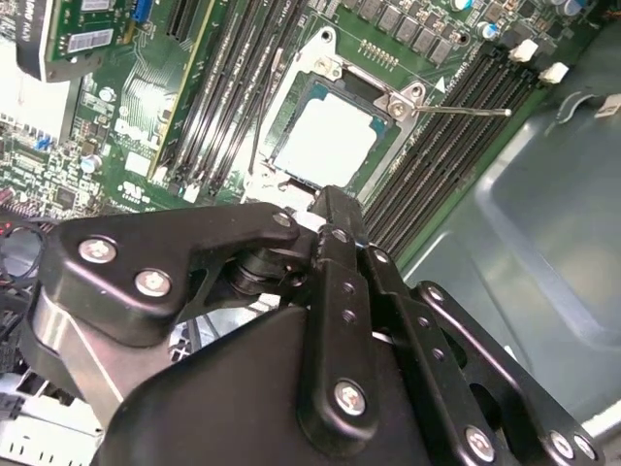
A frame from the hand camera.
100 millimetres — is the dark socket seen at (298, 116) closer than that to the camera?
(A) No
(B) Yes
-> A
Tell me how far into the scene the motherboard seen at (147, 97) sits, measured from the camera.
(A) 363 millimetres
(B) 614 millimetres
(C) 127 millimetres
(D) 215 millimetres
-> D
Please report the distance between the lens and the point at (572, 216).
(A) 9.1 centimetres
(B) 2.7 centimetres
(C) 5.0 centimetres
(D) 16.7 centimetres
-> D
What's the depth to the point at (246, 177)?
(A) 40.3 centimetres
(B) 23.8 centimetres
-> B
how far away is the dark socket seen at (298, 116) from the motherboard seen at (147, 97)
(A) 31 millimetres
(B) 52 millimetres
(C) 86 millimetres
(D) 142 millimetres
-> C
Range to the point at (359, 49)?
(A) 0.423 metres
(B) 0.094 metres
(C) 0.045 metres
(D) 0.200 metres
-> D
